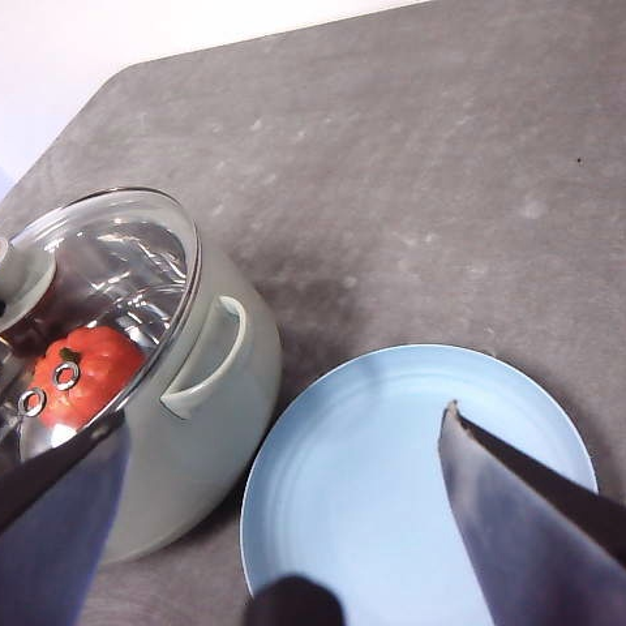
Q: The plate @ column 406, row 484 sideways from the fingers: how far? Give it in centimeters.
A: right: 7.3 cm
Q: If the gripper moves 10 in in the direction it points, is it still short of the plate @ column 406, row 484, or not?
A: no
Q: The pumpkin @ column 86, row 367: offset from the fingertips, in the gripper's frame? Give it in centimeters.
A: left: 12.9 cm, down: 10.0 cm, forward: 22.9 cm
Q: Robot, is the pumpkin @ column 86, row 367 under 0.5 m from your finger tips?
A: yes
